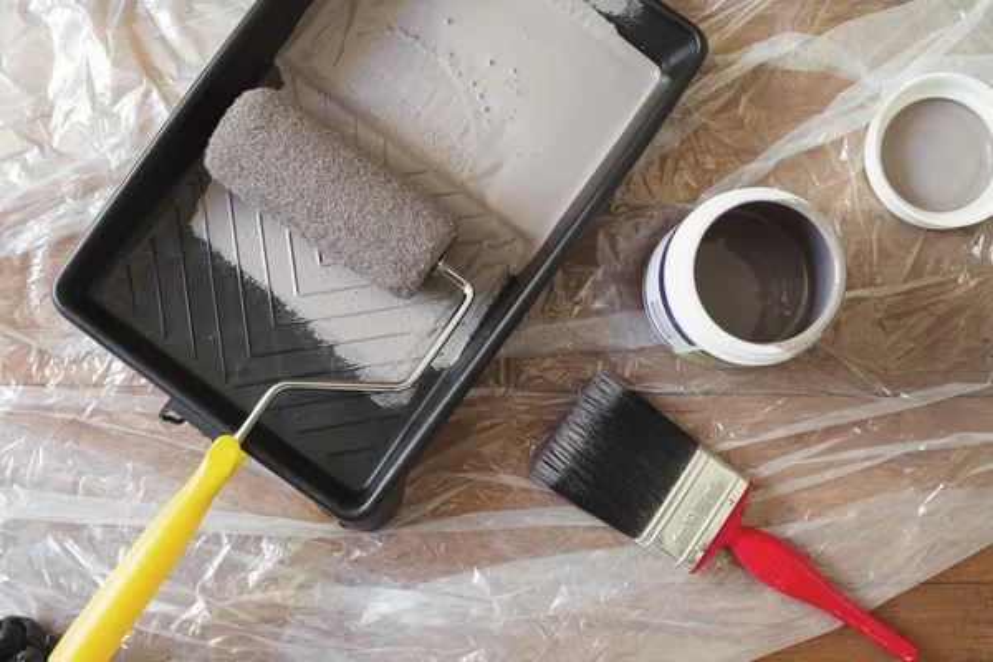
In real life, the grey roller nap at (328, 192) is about 15.4 cm long.
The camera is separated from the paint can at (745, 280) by 80.3 cm.
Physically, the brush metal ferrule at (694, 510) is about 6.9 cm in length.
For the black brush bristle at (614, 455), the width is 8.2 cm.
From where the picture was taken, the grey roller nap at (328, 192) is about 75.1 cm away.
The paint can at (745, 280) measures 11.2 cm across.
